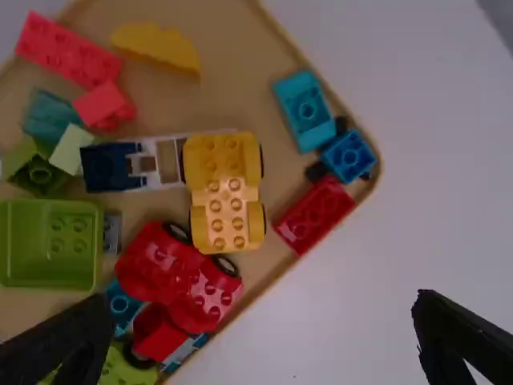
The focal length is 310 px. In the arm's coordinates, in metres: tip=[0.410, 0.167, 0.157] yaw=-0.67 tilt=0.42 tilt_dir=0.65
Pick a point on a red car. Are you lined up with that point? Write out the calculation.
Red car: at (180, 277)
Spot straight below the gripper: (243, 229)
Gap right in the picture ≈ -0.049 m
Gap up in the picture ≈ -0.036 m
Picture right, in the arm's axes = (cos(yaw), sin(yaw)) = (cos(-0.67), sin(-0.67)) = (0.784, -0.621)
Picture up, in the arm's axes = (-sin(yaw), cos(yaw)) = (0.621, 0.784)
Move = gap right * picture right + gap up * picture up = -0.049 * (0.784, -0.621) + (-0.036) * (0.621, 0.784) = (-0.061, 0.002) m
New position = tip + move = (0.410, 0.167) + (-0.061, 0.002) = (0.349, 0.169) m
Length of the move = sqrt((-0.061)^2 + 0.002^2) = 0.061 m
Lined up (within 0.02 m)? 0.061 >= 0.02, so no
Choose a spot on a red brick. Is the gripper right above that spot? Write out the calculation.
Red brick: at (317, 215)
Spot straight below the gripper: (243, 229)
Gap right in the picture ≈ 0.062 m
Gap up in the picture ≈ 0.009 m
Picture right, in the arm's axes = (cos(yaw), sin(yaw)) = (cos(-0.67), sin(-0.67)) = (0.784, -0.621)
Picture up, in the arm's axes = (-sin(yaw), cos(yaw)) = (0.621, 0.784)
Move = gap right * picture right + gap up * picture up = 0.062 * (0.784, -0.621) + 0.009 * (0.621, 0.784) = (0.054, -0.031) m
New position = tip + move = (0.410, 0.167) + (0.054, -0.031) = (0.464, 0.136) m
Length of the move = sqrt(0.054^2 + (-0.031)^2) = 0.062 m
Lined up (within 0.02 m)? 0.062 >= 0.02, so no
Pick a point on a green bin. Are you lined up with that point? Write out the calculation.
Green bin: at (50, 245)
Spot straight below the gripper: (243, 229)
Gap right in the picture ≈ -0.140 m
Gap up in the picture ≈ -0.008 m
Picture right, in the arm's axes = (cos(yaw), sin(yaw)) = (cos(-0.67), sin(-0.67)) = (0.784, -0.621)
Picture up, in the arm's axes = (-sin(yaw), cos(yaw)) = (0.621, 0.784)
Move = gap right * picture right + gap up * picture up = -0.140 * (0.784, -0.621) + (-0.008) * (0.621, 0.784) = (-0.115, 0.081) m
New position = tip + move = (0.410, 0.167) + (-0.115, 0.081) = (0.295, 0.248) m
Length of the move = sqrt((-0.115)^2 + 0.081^2) = 0.141 m
Lined up (within 0.02 m)? 0.141 >= 0.02, so no
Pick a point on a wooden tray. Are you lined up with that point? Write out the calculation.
Wooden tray: at (241, 27)
Spot straight below the gripper: (243, 229)
Gap right in the picture ≈ 0.001 m
Gap up in the picture ≈ 0.161 m
Picture right, in the arm's axes = (cos(yaw), sin(yaw)) = (cos(-0.67), sin(-0.67)) = (0.784, -0.621)
Picture up, in the arm's axes = (-sin(yaw), cos(yaw)) = (0.621, 0.784)
Move = gap right * picture right + gap up * picture up = 0.001 * (0.784, -0.621) + 0.161 * (0.621, 0.784) = (0.101, 0.126) m
New position = tip + move = (0.410, 0.167) + (0.101, 0.126) = (0.511, 0.293) m
Length of the move = sqrt(0.101^2 + 0.126^2) = 0.161 m
Lined up (within 0.02 m)? 0.161 >= 0.02, so no
